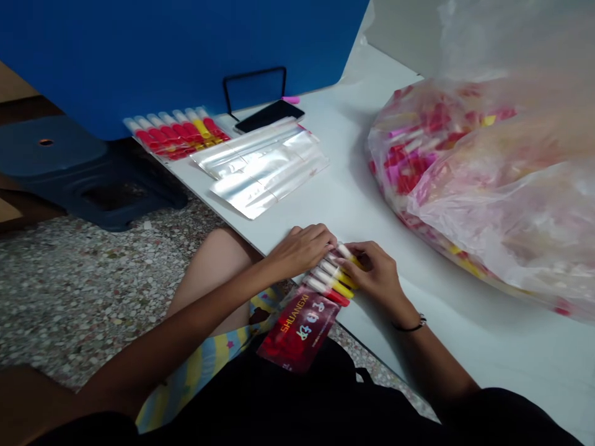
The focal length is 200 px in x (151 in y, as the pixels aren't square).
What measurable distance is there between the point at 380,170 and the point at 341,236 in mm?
179

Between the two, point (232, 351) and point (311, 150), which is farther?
point (311, 150)

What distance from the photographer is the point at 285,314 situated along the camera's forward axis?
279 millimetres

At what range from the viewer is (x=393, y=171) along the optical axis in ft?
1.120

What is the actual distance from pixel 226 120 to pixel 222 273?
0.410 m

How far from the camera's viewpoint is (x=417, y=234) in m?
0.355

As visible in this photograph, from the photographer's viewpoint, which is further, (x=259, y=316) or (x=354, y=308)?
(x=259, y=316)

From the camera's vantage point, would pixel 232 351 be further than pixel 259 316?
No

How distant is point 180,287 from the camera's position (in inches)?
12.85

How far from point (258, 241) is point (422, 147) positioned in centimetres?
33.3

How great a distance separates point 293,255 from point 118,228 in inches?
39.45

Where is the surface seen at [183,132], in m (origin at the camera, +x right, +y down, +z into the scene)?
(-0.189, -0.200, 0.328)

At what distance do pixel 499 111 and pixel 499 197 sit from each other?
200 millimetres

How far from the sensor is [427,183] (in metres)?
0.266

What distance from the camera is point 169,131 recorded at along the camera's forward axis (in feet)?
1.069

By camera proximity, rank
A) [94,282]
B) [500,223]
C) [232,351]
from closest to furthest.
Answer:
[500,223]
[232,351]
[94,282]

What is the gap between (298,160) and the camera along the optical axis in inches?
14.69

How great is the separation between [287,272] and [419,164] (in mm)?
305

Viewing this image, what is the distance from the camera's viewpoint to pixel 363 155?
0.447 m

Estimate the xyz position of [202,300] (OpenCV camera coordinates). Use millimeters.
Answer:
(-118, 129, 248)

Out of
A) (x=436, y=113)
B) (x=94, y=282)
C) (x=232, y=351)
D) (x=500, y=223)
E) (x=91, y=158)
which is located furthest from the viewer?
(x=94, y=282)

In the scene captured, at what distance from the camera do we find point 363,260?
1.082 feet

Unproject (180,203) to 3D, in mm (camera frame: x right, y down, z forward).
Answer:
(-564, -128, 961)
